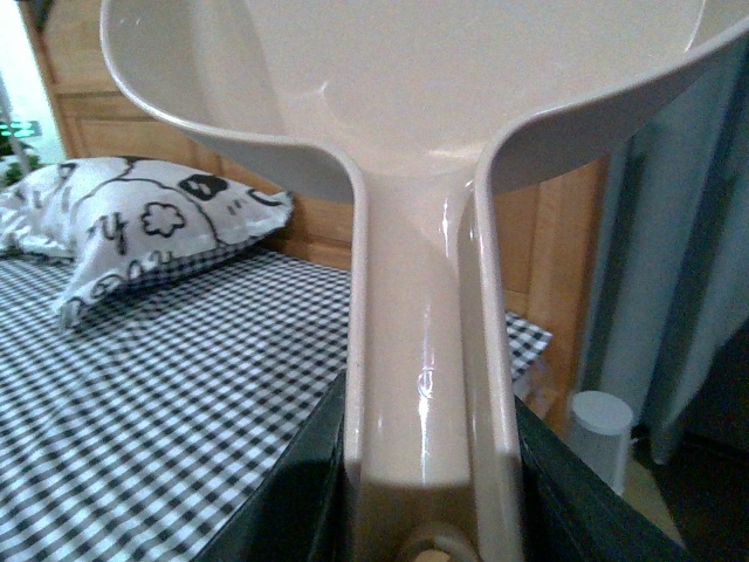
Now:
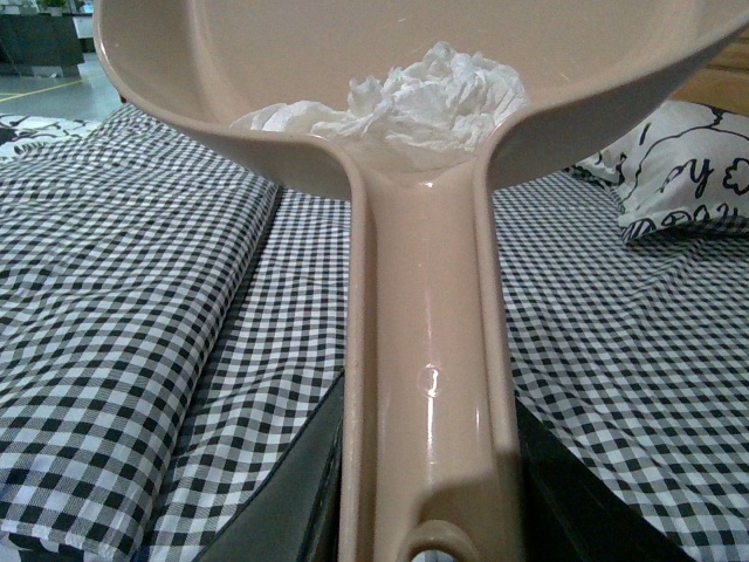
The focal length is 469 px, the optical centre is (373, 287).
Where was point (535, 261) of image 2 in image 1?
hidden
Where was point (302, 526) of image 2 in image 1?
on the gripper
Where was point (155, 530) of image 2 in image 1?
out of view
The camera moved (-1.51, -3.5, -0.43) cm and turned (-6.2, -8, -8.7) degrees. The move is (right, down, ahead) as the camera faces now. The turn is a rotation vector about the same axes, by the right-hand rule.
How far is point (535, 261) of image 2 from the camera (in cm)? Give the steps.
In image 1: hidden, so can't triangulate
Depth by eye ≈ 76.9 cm
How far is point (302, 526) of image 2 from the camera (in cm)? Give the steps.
In image 1: it moves with the camera, so can't triangulate
Depth by eye ≈ 6.1 cm
